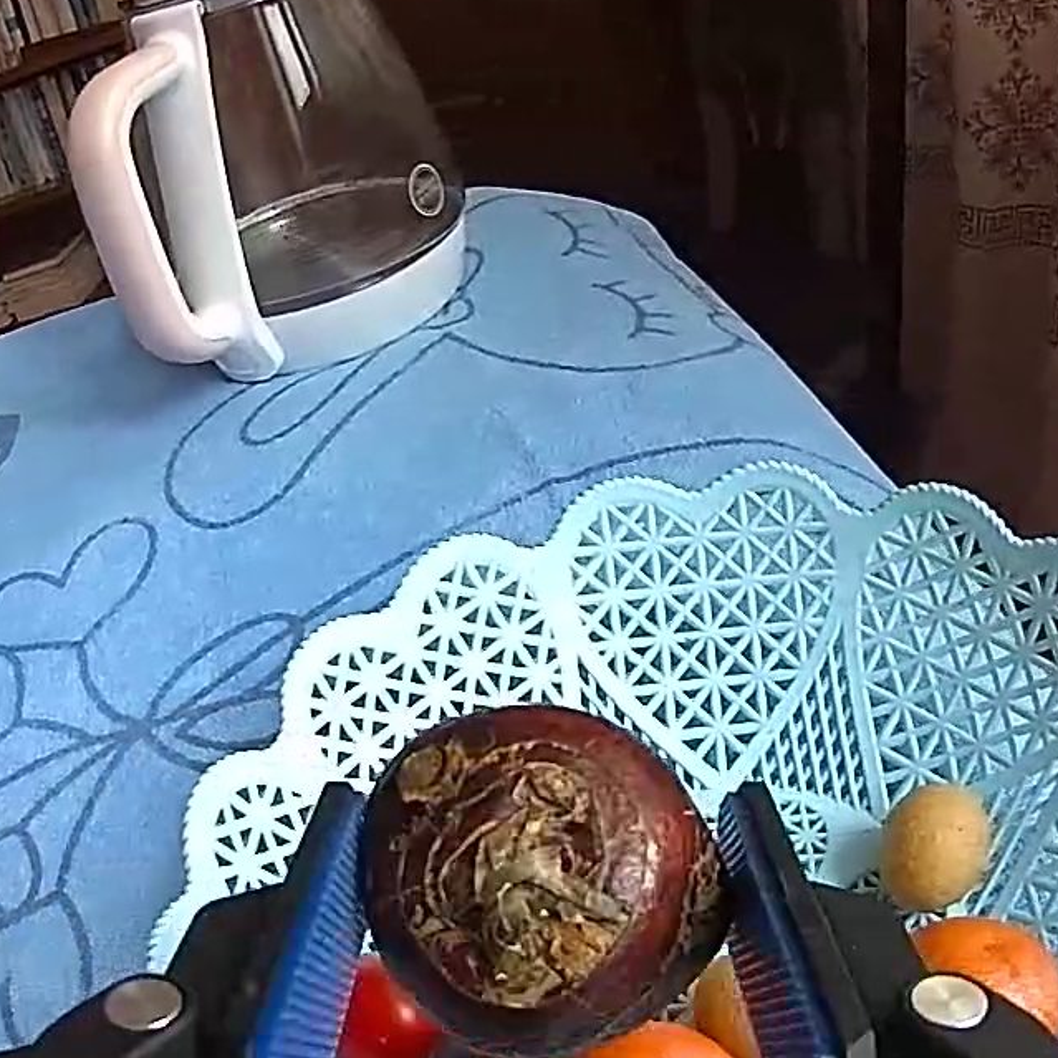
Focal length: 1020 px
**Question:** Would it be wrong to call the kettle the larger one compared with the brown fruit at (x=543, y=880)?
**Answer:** no

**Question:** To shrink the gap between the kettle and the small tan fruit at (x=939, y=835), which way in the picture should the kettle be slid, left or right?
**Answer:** right

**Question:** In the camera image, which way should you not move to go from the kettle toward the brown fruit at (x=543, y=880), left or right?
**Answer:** left

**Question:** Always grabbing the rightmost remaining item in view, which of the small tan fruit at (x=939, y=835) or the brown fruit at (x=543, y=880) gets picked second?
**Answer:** the brown fruit

